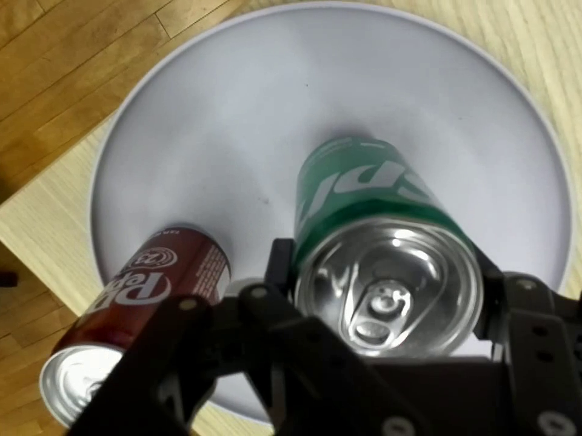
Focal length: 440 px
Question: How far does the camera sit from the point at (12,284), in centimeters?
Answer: It's about 119.5 centimeters away.

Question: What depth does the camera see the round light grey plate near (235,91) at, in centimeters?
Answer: 22.4 centimeters, roughly.

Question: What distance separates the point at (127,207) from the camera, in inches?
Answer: Its depth is about 10.0 inches.

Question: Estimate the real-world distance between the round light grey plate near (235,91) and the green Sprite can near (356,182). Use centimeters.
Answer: Roughly 9.9 centimeters in a straight line.

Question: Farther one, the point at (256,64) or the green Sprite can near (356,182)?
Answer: My answer is the point at (256,64).

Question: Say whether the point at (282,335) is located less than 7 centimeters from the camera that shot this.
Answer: No

